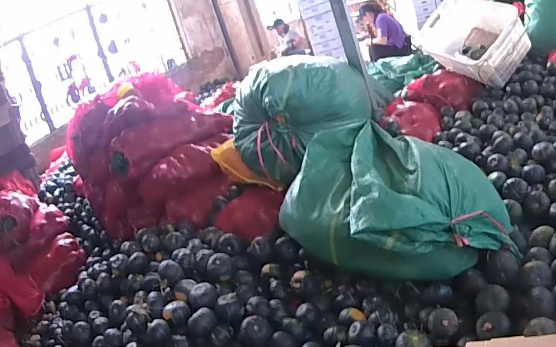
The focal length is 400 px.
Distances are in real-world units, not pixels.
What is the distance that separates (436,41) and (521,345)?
2.25 meters

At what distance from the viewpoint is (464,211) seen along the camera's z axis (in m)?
1.05

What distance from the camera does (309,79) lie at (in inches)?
63.93

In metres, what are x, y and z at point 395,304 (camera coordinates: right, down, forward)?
(0.341, 0.408, 1.149)

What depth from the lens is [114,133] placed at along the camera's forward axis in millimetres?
2441

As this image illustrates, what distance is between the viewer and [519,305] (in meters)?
0.88

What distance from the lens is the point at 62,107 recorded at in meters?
6.00

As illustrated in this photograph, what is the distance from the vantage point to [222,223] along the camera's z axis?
2.01 m

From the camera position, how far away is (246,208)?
1932 millimetres

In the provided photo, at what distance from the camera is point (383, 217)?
1.05 m

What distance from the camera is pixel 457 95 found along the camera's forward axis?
2035 millimetres

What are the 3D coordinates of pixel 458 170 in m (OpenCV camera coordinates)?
(0.553, -0.005, 1.142)

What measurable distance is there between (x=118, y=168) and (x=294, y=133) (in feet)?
4.15

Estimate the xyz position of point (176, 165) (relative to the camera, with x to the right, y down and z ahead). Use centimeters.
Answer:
(-57.8, -4.0, 220.6)
